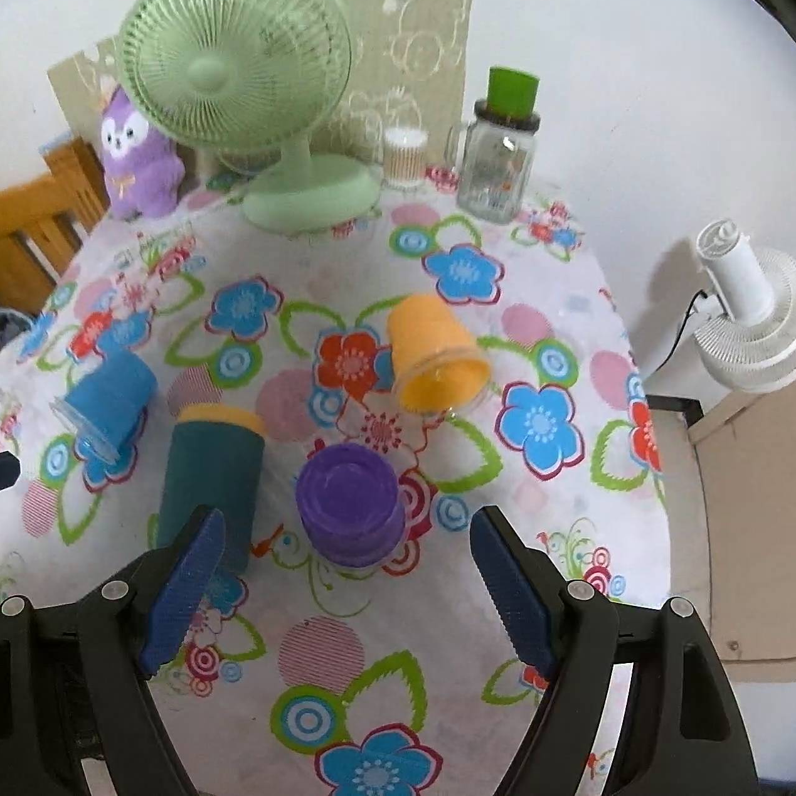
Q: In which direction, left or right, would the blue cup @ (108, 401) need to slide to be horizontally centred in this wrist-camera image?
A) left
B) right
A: B
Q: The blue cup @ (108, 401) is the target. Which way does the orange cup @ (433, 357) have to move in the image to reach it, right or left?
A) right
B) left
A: B
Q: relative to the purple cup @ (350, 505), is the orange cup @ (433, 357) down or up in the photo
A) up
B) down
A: A
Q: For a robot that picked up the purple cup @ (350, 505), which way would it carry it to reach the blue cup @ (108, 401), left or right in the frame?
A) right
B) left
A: B
